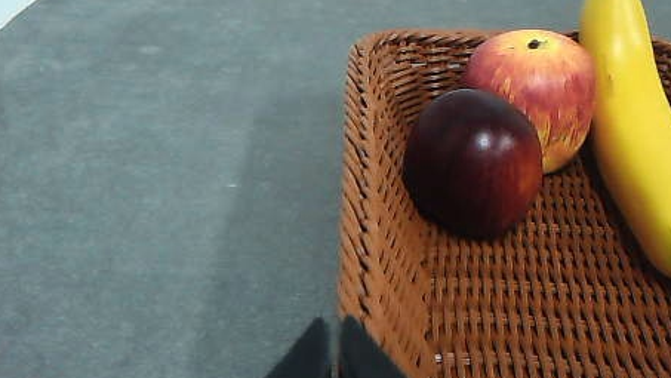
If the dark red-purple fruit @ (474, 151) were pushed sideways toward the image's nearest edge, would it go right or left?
Right.
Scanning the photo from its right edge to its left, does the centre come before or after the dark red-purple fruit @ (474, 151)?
After.
